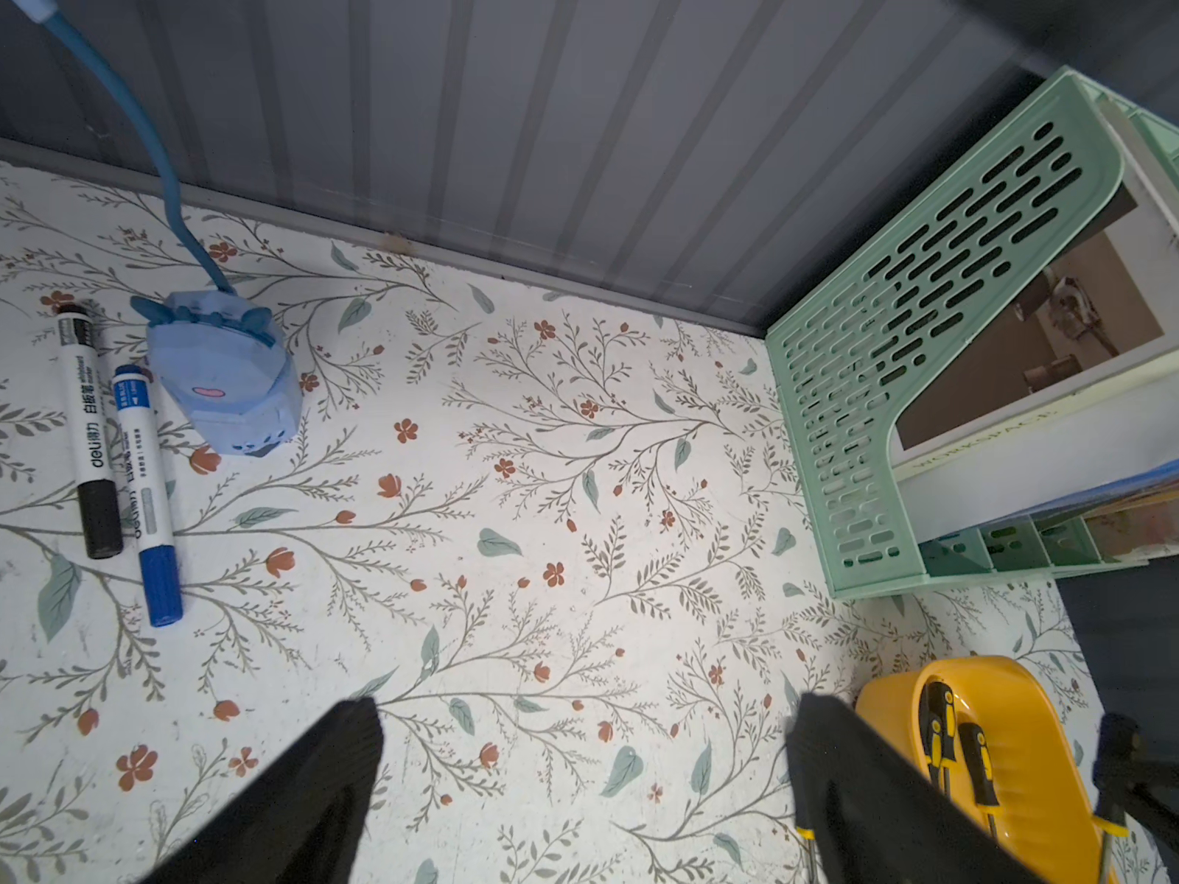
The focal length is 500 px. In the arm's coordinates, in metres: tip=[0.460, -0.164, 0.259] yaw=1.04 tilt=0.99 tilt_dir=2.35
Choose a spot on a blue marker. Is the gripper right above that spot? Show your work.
Blue marker: pixel (132, 384)
Going straight down, the gripper lands at: (434, 716)
Offset right in the picture ≈ -0.191 m
Offset up in the picture ≈ 0.157 m
Picture right, in the arm's axes = (cos(yaw), sin(yaw)) = (cos(1.04), sin(1.04)) = (0.506, 0.862)
Picture up, in the arm's axes = (-sin(yaw), cos(yaw)) = (-0.862, 0.506)
Move = offset right * picture right + offset up * picture up = -0.191 * (0.506, 0.862) + 0.157 * (-0.862, 0.506) = (-0.232, -0.085) m
Target = tip + move = (0.460, -0.164) + (-0.232, -0.085) = (0.228, -0.249) m
Length of the move = sqrt((-0.232)^2 + (-0.085)^2) = 0.247 m
Lined up (within 0.02 m)? 0.247 >= 0.02, so no
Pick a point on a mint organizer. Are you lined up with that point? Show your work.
Mint organizer: pixel (878, 329)
Going straight down, the gripper lands at: (434, 716)
Offset right in the picture ≈ 0.300 m
Offset up in the picture ≈ 0.259 m
Picture right, in the arm's axes = (cos(yaw), sin(yaw)) = (cos(1.04), sin(1.04)) = (0.506, 0.862)
Picture up, in the arm's axes = (-sin(yaw), cos(yaw)) = (-0.862, 0.506)
Move = offset right * picture right + offset up * picture up = 0.300 * (0.506, 0.862) + 0.259 * (-0.862, 0.506) = (-0.071, 0.390) m
Target = tip + move = (0.460, -0.164) + (-0.071, 0.390) = (0.389, 0.226) m
Length of the move = sqrt((-0.071)^2 + 0.390^2) = 0.396 m
Lined up (within 0.02 m)? 0.396 >= 0.02, so no
